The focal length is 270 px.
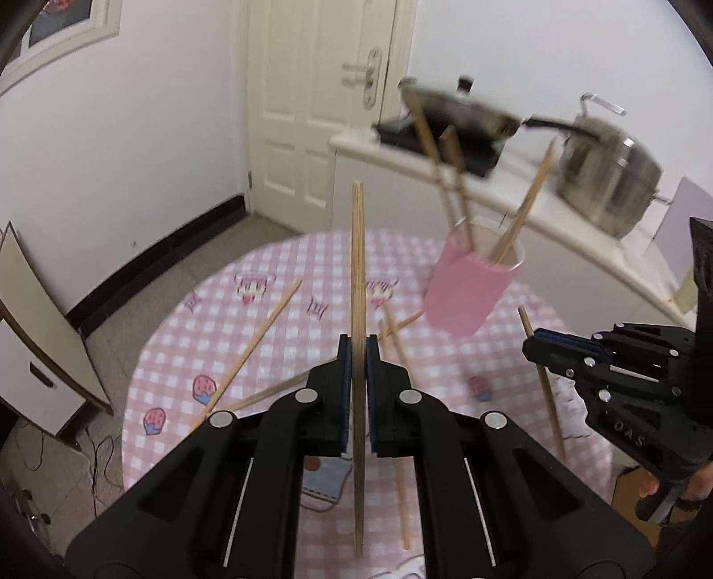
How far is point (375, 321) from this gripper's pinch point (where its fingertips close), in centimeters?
17.6

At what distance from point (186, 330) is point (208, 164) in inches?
56.48

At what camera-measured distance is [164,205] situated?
1.194 m

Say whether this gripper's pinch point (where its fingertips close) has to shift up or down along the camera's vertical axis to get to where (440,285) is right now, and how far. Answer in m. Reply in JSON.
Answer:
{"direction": "up", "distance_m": 0.023}

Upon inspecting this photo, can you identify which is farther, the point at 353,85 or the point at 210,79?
the point at 210,79

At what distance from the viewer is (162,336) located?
24.9 cm

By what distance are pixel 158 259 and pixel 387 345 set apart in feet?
5.077

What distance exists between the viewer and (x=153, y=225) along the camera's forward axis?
46.48 inches

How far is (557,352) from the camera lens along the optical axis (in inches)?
5.05

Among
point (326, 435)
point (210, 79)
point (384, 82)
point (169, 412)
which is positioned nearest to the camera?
point (326, 435)

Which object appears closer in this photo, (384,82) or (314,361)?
(314,361)

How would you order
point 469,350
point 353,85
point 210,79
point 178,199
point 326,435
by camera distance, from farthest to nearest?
1. point 178,199
2. point 210,79
3. point 353,85
4. point 469,350
5. point 326,435

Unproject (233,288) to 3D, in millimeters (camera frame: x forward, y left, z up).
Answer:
(317, 155, -17)

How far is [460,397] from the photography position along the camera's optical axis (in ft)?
0.802

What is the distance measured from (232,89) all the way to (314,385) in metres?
1.680

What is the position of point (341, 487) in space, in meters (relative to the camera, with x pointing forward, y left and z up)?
(0.175, 0.014, -0.172)

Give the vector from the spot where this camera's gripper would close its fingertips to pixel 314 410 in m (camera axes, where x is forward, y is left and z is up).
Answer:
(-0.055, 0.013, -0.006)

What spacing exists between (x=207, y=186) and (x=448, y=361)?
5.314ft

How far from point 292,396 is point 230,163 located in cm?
173.0

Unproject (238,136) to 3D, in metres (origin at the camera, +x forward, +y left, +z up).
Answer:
(1.373, 0.711, 0.813)

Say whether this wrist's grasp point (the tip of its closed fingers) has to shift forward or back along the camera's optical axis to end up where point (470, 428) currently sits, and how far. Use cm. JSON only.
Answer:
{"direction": "back", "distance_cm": 6.1}

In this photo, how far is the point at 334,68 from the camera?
0.894 meters

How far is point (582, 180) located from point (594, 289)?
0.817ft

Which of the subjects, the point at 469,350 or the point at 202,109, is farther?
the point at 202,109

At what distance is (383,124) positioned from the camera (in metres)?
0.567

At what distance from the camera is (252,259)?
357mm

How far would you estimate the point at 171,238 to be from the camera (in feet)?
4.303
